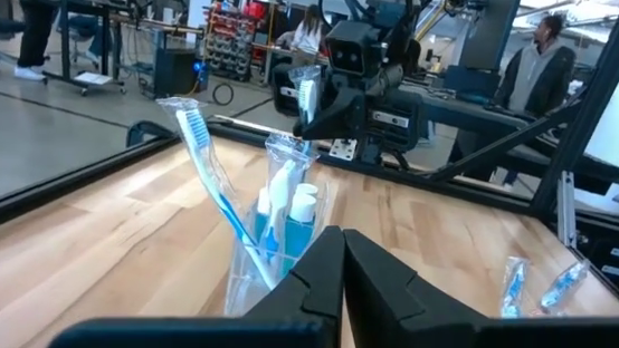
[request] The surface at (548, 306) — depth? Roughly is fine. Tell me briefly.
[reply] That's 14 inches.
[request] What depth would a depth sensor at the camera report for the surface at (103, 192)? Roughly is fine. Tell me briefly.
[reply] Close to 15 inches.
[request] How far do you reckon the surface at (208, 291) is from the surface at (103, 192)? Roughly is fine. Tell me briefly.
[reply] 7 inches or so.
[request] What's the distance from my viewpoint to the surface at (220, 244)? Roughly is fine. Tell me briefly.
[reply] About 13 inches from the camera.
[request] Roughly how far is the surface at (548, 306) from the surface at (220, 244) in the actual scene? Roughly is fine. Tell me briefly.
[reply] Somewhere around 13 inches.
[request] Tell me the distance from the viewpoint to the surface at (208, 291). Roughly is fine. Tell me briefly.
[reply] Around 11 inches.
